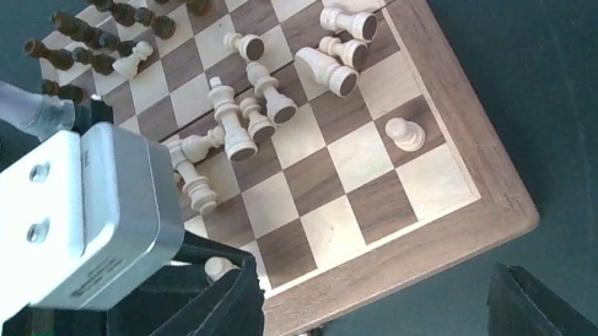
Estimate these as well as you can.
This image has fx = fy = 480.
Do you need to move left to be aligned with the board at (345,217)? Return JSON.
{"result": true}

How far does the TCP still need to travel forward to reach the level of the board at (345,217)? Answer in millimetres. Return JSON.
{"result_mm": 139}

